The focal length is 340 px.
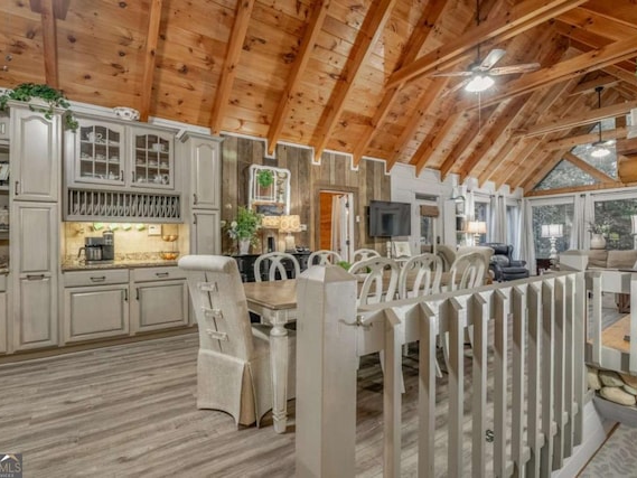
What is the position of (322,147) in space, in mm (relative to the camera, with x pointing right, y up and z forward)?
(70, 1559, 5790)

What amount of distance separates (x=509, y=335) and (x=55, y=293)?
4.86 metres

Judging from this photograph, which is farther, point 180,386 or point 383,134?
point 383,134

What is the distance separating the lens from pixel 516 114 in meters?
7.30

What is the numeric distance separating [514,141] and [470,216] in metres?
1.99

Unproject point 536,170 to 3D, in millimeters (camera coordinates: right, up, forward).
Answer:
(6299, 1975, 10039)

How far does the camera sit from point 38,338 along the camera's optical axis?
3.20m

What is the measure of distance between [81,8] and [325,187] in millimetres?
3984

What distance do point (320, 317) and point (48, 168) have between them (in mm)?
3760

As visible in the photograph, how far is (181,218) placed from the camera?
421 cm

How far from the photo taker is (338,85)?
527 centimetres

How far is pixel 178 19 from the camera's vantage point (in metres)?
3.81

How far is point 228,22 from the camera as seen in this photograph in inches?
161

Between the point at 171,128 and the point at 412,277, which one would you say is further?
the point at 171,128

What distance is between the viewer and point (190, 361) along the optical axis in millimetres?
3206

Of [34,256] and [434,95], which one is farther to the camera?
[434,95]

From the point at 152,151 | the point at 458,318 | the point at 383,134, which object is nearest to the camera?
the point at 458,318

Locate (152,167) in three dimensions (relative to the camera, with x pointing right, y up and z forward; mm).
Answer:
(-2015, 870, 4080)

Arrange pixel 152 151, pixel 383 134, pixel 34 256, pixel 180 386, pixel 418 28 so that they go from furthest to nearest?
pixel 383 134
pixel 418 28
pixel 152 151
pixel 34 256
pixel 180 386

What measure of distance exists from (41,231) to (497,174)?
32.5 ft

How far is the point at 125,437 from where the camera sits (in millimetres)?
1923

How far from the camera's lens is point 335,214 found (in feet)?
23.6

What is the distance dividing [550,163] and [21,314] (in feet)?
38.8
